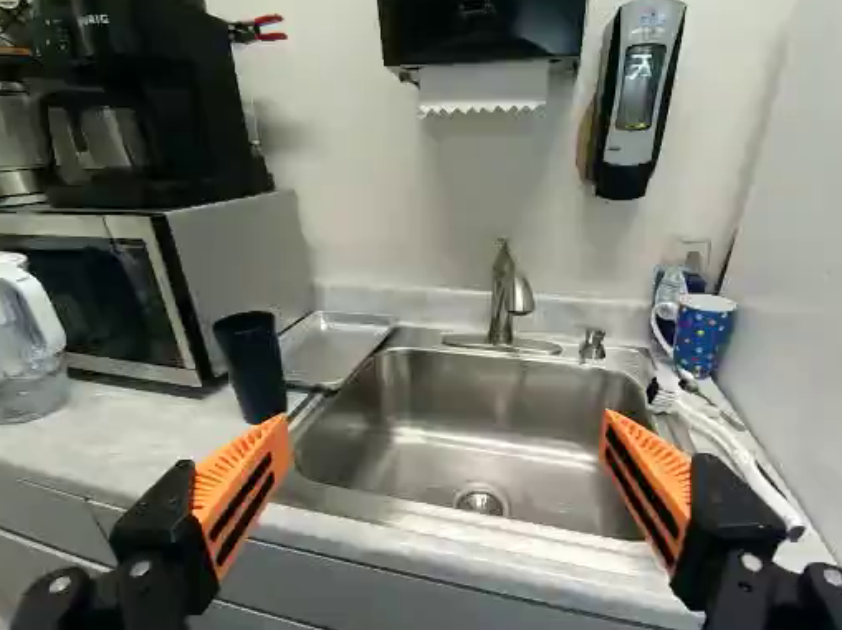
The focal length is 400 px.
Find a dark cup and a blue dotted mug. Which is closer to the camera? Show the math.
Dark cup: pixel (252, 369), depth ≈ 59.9 cm
Blue dotted mug: pixel (702, 334), depth ≈ 69.9 cm
Compare the depths: 59.9 < 69.9
Answer: dark cup
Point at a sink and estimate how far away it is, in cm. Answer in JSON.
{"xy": [468, 410], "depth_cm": 89.3}
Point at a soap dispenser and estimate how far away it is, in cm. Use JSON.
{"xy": [636, 95], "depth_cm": 64.6}
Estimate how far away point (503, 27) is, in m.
0.545
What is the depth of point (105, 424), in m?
0.647
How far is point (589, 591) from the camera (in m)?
0.400
